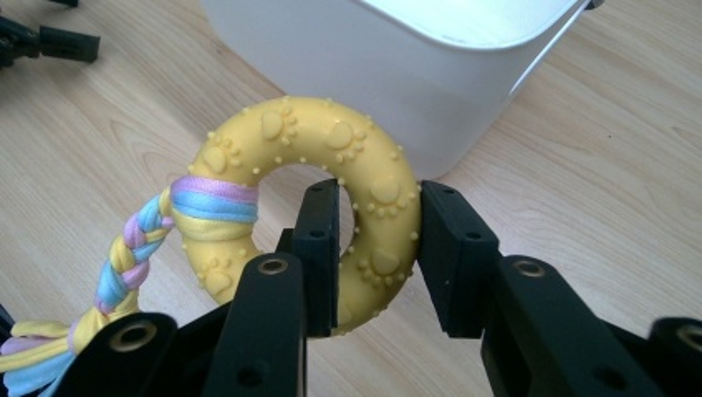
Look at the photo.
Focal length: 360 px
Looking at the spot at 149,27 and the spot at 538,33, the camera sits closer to the spot at 538,33.
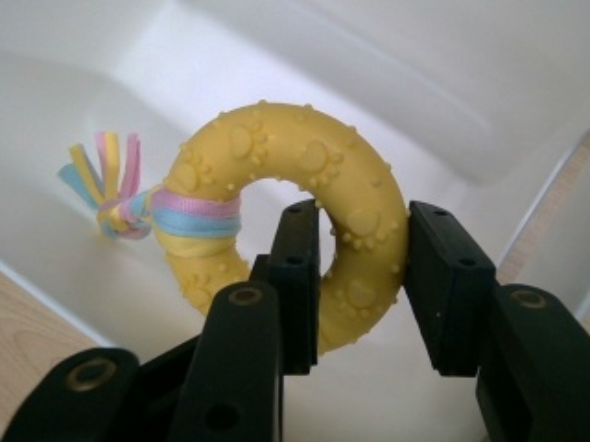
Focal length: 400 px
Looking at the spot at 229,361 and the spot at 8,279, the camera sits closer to the spot at 229,361.
